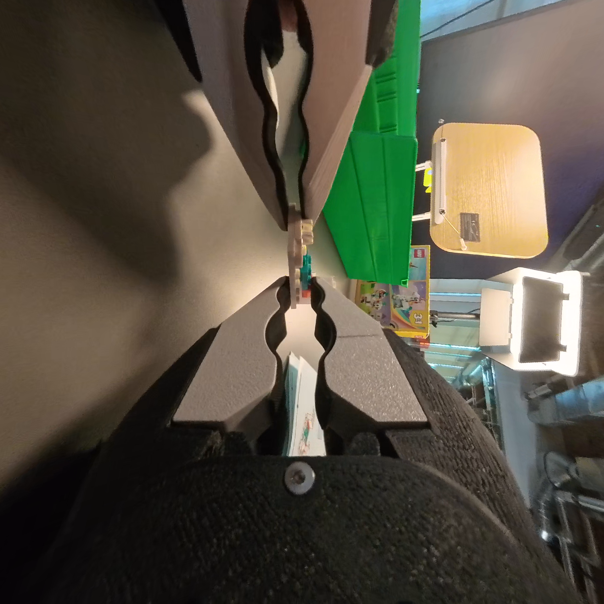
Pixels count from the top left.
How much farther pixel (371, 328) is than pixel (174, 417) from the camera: 30 mm.
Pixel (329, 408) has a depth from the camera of 71 mm.
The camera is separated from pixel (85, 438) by 87 mm.
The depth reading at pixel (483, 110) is 1210 mm.
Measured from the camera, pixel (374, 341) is 89 mm away.
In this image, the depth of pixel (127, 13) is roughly 94 mm.
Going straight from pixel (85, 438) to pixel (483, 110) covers 1752 mm.
